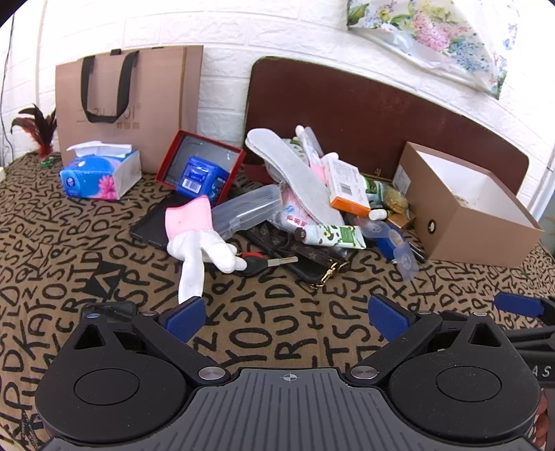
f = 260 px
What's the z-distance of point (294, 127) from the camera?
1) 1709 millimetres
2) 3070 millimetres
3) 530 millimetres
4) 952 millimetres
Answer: 3
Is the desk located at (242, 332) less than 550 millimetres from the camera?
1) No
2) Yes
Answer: 2
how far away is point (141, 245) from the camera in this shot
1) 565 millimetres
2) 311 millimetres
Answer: 2
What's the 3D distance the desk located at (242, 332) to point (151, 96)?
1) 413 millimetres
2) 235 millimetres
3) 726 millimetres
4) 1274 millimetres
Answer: 1
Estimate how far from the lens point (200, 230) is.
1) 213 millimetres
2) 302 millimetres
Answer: 2
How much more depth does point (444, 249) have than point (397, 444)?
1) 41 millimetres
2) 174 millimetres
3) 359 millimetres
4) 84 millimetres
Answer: 3
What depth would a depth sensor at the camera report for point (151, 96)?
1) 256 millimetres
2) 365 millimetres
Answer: 2
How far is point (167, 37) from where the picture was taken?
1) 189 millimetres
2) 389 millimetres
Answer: 2
